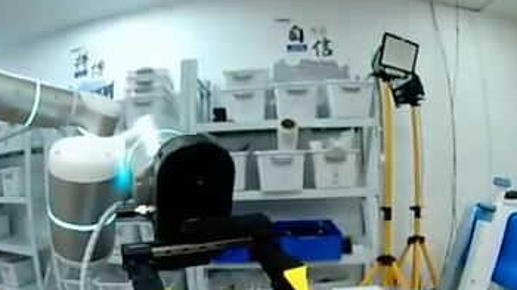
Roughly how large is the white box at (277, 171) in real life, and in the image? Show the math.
True size ≈ 25.2 cm
Edge pixels: (259, 171), (303, 171)
Apparent size = 303 - 259 = 44 px
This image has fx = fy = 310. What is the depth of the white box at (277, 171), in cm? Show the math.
Distance = focal length * true size / apparent size = 310 * 25.2 / 44 = 177.5 cm
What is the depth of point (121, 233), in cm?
192.4
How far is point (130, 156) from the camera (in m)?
0.360
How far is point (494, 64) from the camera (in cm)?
226.7
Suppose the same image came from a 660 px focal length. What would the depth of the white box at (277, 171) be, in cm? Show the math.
Distance = focal length * true size / apparent size = 660 * 25.2 / 44 = 378.0 cm
